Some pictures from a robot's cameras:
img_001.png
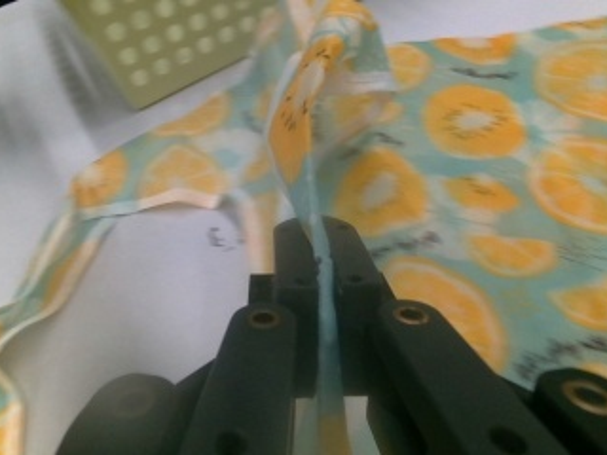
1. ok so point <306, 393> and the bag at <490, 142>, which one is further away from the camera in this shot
The bag at <490, 142>.
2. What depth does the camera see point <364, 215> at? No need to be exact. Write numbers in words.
Seven inches.
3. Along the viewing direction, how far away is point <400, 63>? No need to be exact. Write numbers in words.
Nine inches.
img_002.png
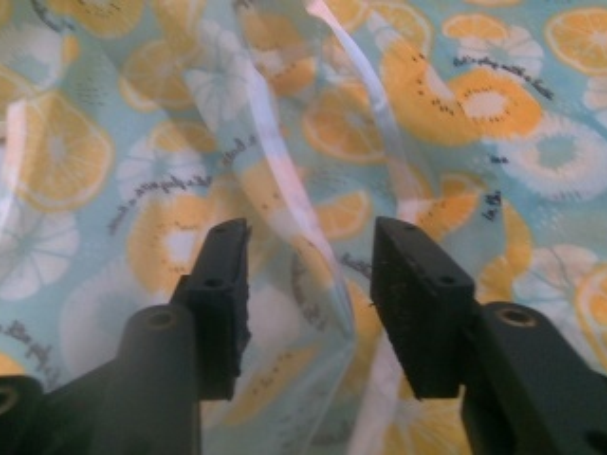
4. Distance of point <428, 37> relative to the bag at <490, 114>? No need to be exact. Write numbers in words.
Two inches.
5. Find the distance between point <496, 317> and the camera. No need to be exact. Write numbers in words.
Three inches.
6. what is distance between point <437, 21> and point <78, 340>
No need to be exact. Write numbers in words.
Nine inches.
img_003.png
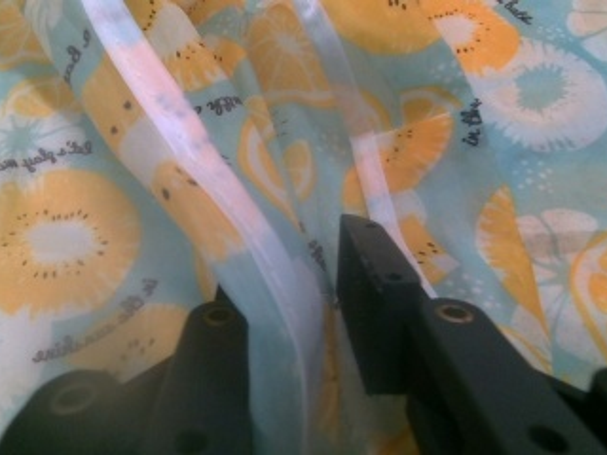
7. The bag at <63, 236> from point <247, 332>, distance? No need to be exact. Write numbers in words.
Two inches.
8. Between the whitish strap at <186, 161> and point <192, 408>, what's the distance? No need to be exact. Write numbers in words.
Two inches.
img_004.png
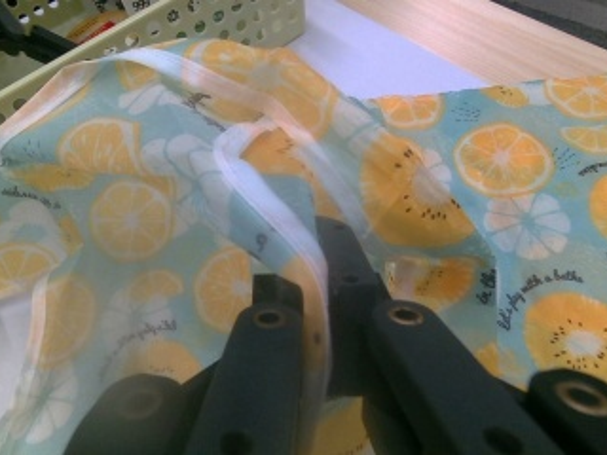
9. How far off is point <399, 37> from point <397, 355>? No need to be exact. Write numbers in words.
Twelve inches.
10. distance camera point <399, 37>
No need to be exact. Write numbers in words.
Thirteen inches.
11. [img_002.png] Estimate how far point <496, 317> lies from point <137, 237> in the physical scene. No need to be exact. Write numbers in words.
Five inches.
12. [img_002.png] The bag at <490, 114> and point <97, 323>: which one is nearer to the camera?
Point <97, 323>.
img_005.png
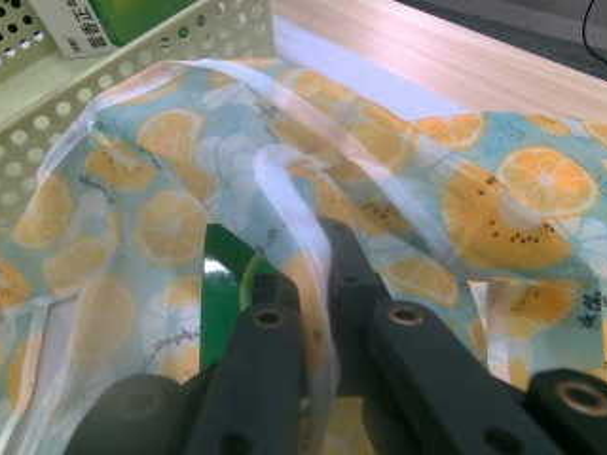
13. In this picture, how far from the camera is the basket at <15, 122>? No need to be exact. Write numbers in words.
Eight inches.
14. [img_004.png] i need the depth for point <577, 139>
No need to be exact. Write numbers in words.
Ten inches.
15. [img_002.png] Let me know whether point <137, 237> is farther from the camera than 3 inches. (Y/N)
Y.
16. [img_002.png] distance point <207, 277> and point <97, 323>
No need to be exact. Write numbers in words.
Three inches.
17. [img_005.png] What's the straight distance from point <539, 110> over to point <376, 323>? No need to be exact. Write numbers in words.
Twelve inches.
